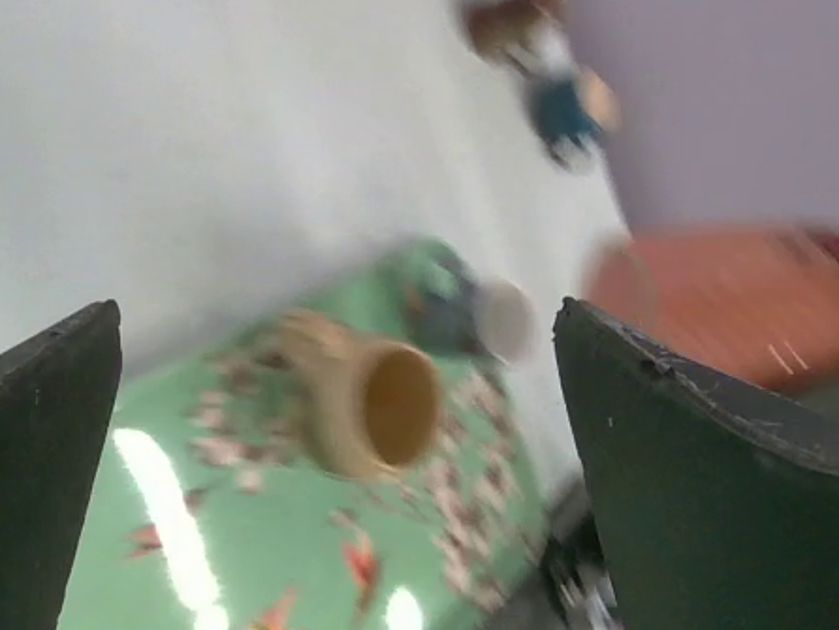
Seen in the photo, is the tan mug positioned left or right of the green flowered tray at (230, 557)?
[a] left
[b] right
Answer:
[b]
In the wrist camera image, which vertical direction is the green flowered tray at (230, 557) from the tan mug? Choose down or up.
[a] up
[b] down
Answer:
[b]
